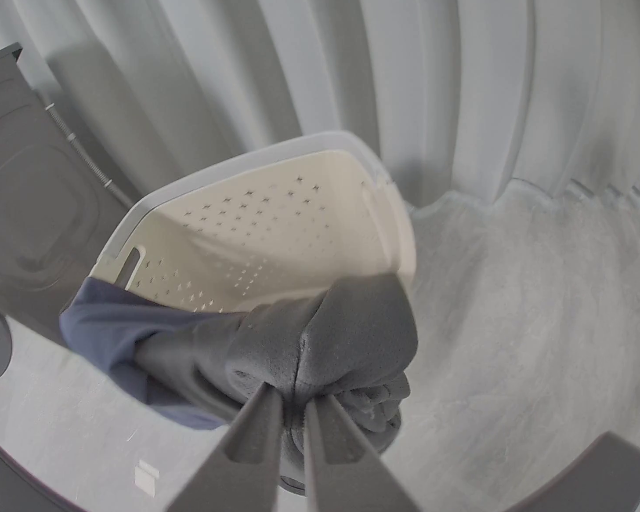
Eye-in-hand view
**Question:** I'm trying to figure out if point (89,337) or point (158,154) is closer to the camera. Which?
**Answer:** point (89,337)

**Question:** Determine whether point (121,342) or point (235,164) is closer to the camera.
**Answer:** point (121,342)

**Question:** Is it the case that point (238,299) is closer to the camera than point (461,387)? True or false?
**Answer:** false

